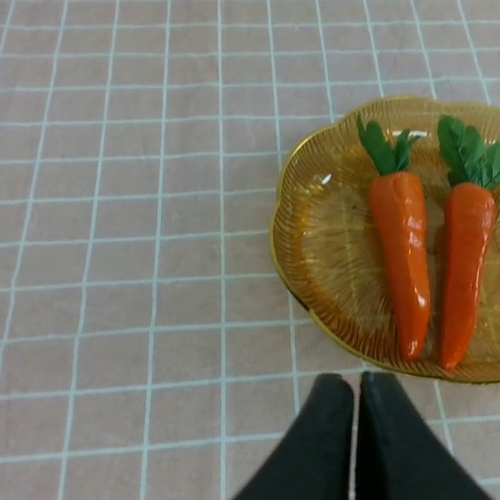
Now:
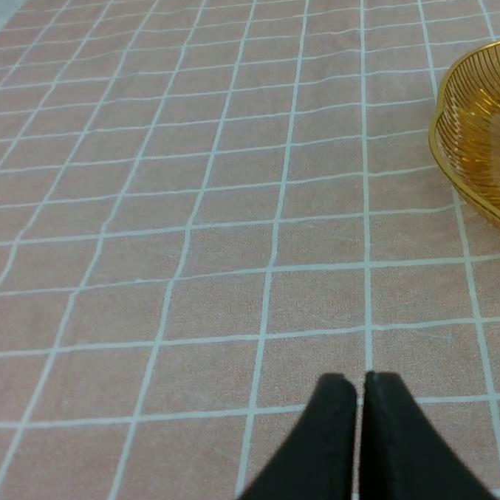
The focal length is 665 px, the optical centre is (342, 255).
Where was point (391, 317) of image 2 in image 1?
[239, 370]
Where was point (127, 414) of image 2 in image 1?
[59, 451]
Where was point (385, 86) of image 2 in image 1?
[238, 134]
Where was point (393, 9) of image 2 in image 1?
[247, 30]
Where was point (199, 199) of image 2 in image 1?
[89, 251]
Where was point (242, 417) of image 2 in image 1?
[139, 452]
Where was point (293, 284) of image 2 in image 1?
[169, 342]
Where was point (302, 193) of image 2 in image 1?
[173, 251]
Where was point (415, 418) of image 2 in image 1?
on the gripper
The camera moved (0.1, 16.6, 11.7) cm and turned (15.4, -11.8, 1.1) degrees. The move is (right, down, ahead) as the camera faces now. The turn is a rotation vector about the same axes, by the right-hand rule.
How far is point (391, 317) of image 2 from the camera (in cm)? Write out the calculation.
Same point in image 1: (239, 370)
Lens distortion: small
With the camera's turn undone = (239, 370) rotated by (-15.4, 11.8, -1.1) degrees = (379, 567)
Disparity in y = 567 - 317 = 250 px
Pixels from centre = 567 - 255 = 312 px
Depth = (focal length · move down - pixels from centre · move ahead) / disparity = (665 · 16.6 - 312 · 11.7) / 250 = (11039 - 3650.4) / 250 = 7388.6 / 250 = 29.6 cm
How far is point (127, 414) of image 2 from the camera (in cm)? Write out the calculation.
Same point in image 1: (59, 451)
Lens distortion: small
With the camera's turn undone = (59, 451) rotated by (-15.4, 11.8, -1.1) degrees = (192, 651)
Disparity in y = 651 - 414 = 237 px
Pixels from centre = 651 - 255 = 396 px
Depth = (focal length · move down - pixels from centre · move ahead) / disparity = (665 · 16.6 - 396 · 11.7) / 237 = (11039 - 4633.2) / 237 = 6405.8 / 237 = 27.0 cm
